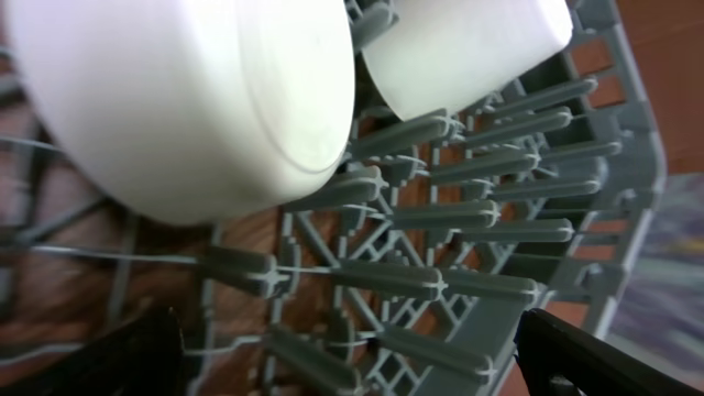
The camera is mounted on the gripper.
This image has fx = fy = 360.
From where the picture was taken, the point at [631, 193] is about 11.2 in away.
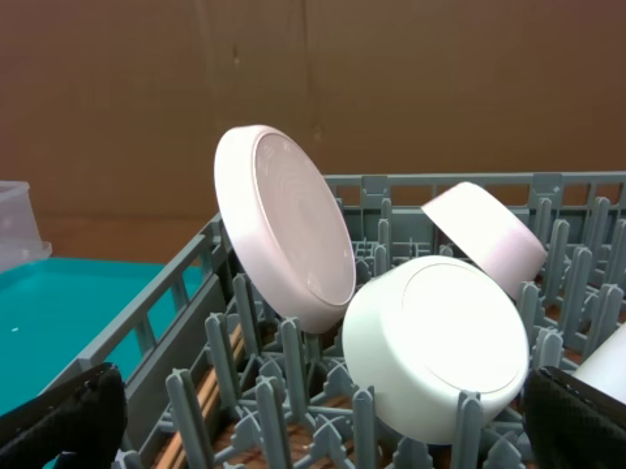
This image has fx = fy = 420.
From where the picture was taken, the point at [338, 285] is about 13.9 in away.
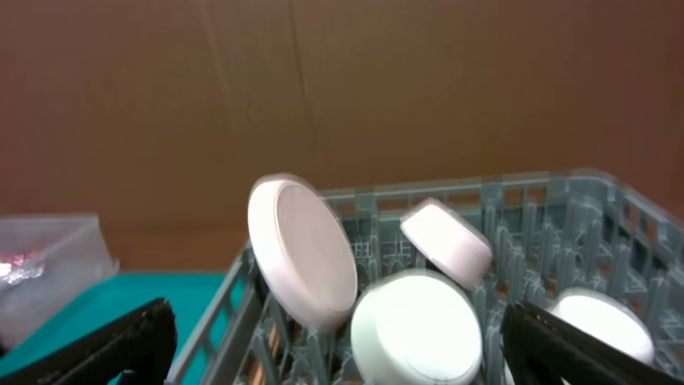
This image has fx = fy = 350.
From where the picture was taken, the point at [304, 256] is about 14.0 in away.
